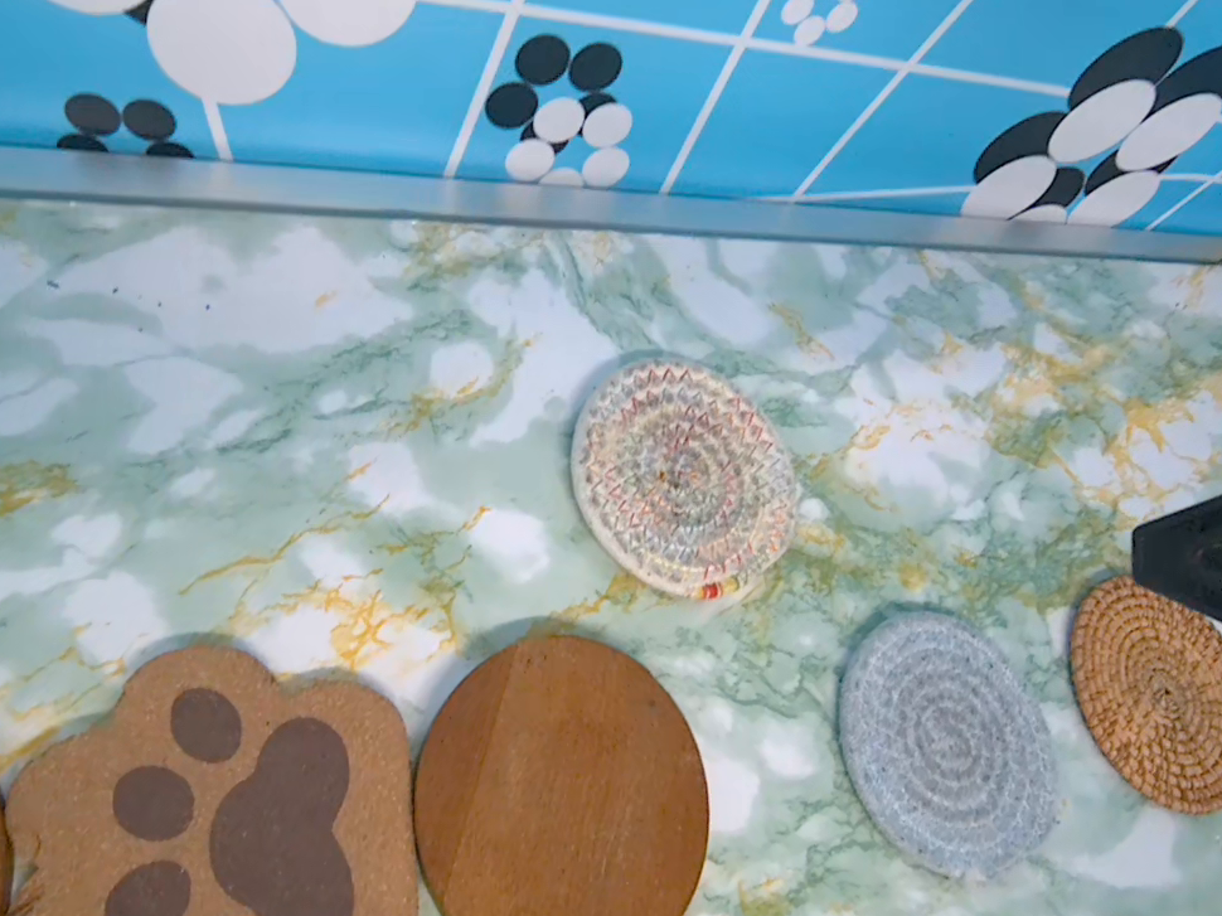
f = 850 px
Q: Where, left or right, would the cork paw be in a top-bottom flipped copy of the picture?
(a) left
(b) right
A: a
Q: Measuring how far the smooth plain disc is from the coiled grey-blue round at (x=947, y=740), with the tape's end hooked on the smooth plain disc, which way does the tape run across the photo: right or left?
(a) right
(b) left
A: a
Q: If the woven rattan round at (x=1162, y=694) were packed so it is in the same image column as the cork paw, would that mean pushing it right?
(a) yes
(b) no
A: b
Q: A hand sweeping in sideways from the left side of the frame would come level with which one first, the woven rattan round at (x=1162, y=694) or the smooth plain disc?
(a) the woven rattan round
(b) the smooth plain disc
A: b
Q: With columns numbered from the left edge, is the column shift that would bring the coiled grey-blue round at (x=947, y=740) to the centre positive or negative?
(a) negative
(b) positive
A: a
